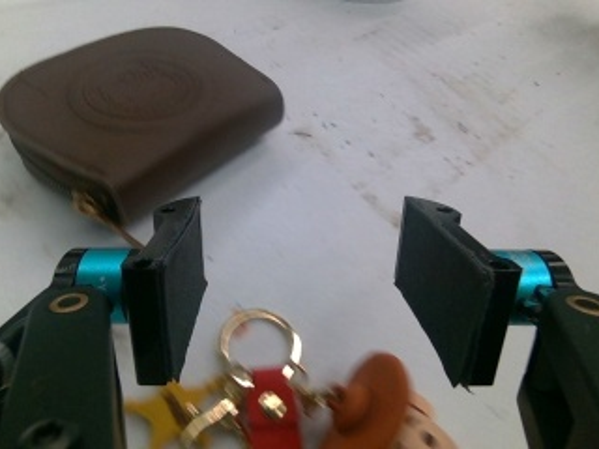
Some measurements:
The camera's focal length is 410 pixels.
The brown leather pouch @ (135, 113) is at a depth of 6 in.
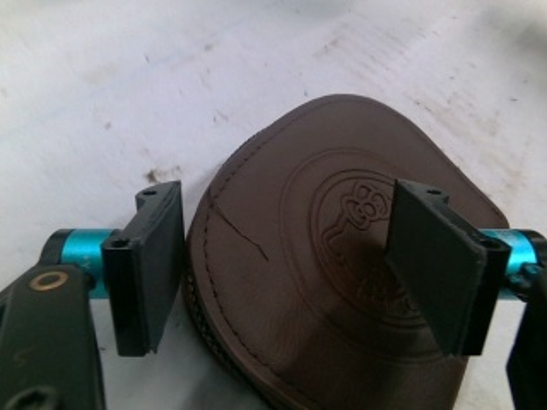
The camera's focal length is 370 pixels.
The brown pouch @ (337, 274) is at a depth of 4 in.
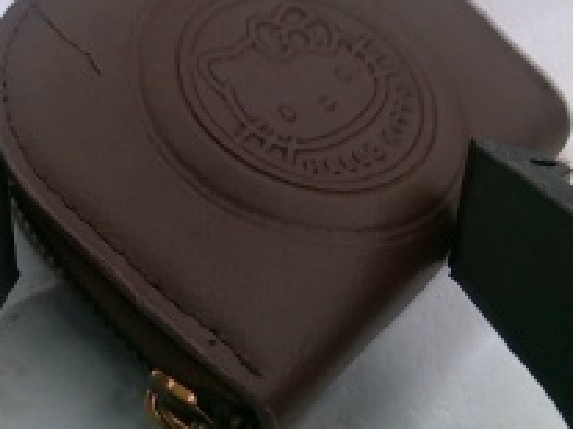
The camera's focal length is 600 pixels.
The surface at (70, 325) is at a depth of 4 in.
